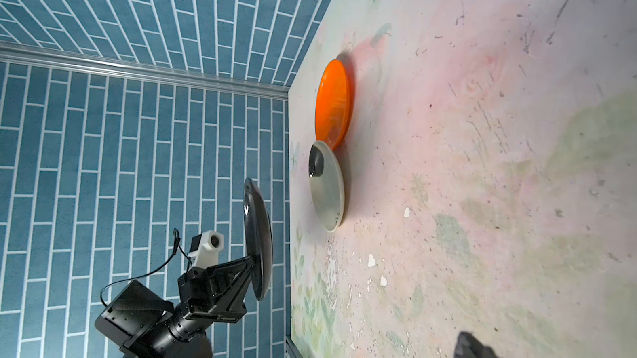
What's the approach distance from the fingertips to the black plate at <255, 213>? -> Roughly 24.1 cm
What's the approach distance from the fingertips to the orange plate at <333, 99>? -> Roughly 44.0 cm
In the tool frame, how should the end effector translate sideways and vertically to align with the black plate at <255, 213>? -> Left: 8.9 cm and down: 9.4 cm
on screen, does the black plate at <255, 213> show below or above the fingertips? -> Above
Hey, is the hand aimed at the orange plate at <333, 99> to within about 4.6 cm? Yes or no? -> Yes
